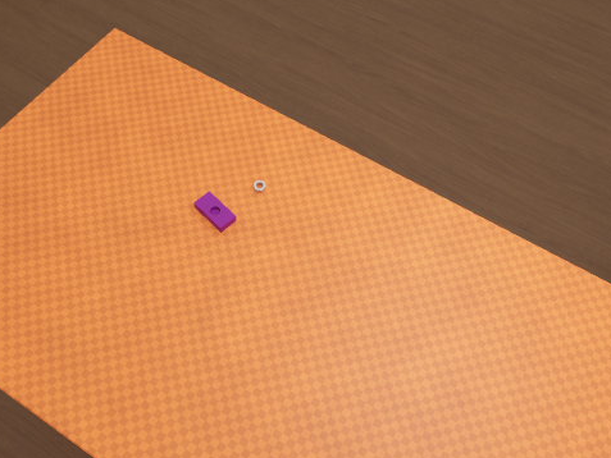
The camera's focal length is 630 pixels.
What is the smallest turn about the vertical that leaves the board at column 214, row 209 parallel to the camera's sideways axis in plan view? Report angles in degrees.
45°
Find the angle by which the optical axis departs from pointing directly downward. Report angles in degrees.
30°
